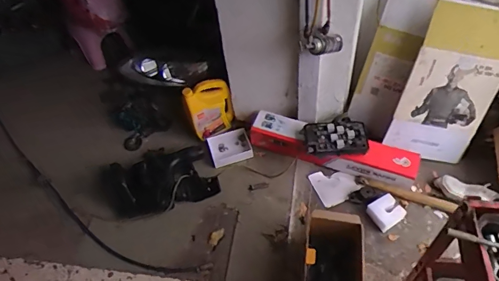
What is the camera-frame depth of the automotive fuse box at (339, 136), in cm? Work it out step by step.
Edge pixels: (303, 137), (366, 134)
Actual span across the view ≈ 25.5 cm
Span in pixels = √((366 − 303)² + (137 − 134)²) = 63 px
Focal length ≈ 420 px
Depth = focal length × actual span ÷ span in pixels = 420 × 25.5 ÷ 63 = 170.0 cm
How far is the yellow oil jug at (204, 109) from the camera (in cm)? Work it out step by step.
Edge pixels: (201, 81), (221, 132)
Actual span across the view ≈ 24.0 cm
Span in pixels = √((221 − 201)² + (132 − 81)²) = 55 px
Depth = focal length × actual span ÷ span in pixels = 420 × 24.0 ÷ 55 = 183.3 cm
